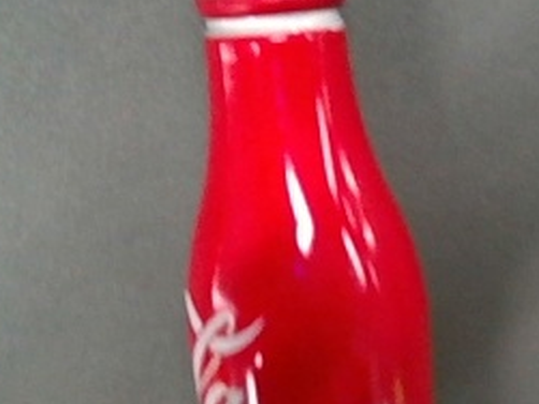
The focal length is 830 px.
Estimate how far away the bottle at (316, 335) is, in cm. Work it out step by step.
Physical size ≈ 4.6 cm
Edge pixels: (192, 347), (427, 326)
Size in pixels = √((427 − 192)² + (347 − 326)²) = 236 px
Depth = focal length × physical size / size in pixels = 830 × 4.6 / 236 = 16.2 cm
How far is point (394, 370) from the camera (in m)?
0.16
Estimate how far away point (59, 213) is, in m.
0.19
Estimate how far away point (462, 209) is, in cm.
19.7
